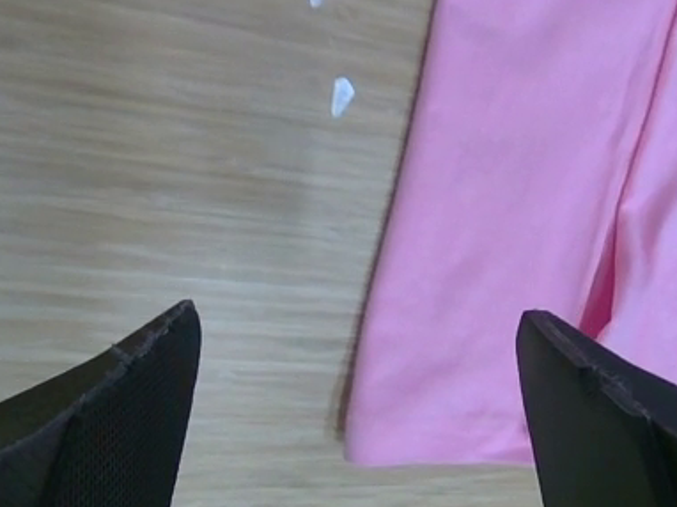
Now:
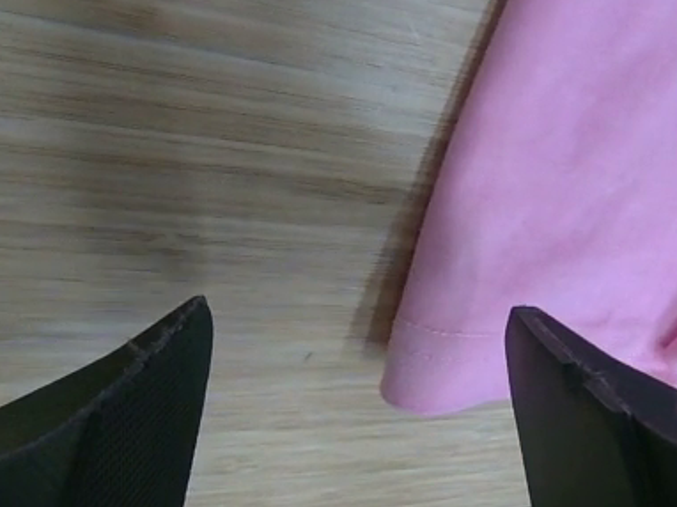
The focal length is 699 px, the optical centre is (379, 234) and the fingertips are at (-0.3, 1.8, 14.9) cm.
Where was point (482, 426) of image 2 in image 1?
[422, 490]
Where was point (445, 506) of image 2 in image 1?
out of view
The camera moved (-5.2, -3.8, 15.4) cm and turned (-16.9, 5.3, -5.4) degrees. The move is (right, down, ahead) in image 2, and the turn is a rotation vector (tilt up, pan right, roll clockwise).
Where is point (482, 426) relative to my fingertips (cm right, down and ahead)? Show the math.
In image 1: (422, 490)
Lens distortion: small
Corrected for the turn = (422, 490) rotated by (16.9, -5.3, 5.4) degrees = (343, 273)
Parallax in y = 273 - 426 = -153 px
Pixels from centre = 273 - 234 = 39 px
Depth = (focal length * move down - pixels from centre * move ahead) / parallax = (699 * (-3.8) - 39 * 15.4) / (-153) = (-2656.2 - 600.6) / (-153) = -3256.8 / (-153) = 21.3 cm
Right of the camera = (x - centre x) * depth / focal length = (482 - 379) * 21.3 / 699 = 3.1 cm
Down from the camera = (y - centre y) * depth / focal length = (426 - 234) * 21.3 / 699 = 5.9 cm
From the fingertips = (right, down, depth) - fingertips = (3.1, 5.9, 21.3) - (-0.3, 1.8, 14.9) = (3.4, 4.1, 6.4) cm
Would closing now pinch that exact spot? no
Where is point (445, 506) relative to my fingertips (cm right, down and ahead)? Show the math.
In image 1: out of view, so can't triangulate
Depth by eye: about 22.8 cm
Right of the camera = (x - centre x) * depth / focal length = (445 - 379) * 22.8 / 699 = 2.2 cm
Down from the camera = (y - centre y) * depth / focal length = (506 - 234) * 22.8 / 699 = 8.9 cm
From the fingertips = (right, down, depth) - fingertips = (2.2, 8.9, 22.8) - (-0.3, 1.8, 14.9) = (2.5, 7.1, 7.9) cm
Would closing now pinch that exact spot? no
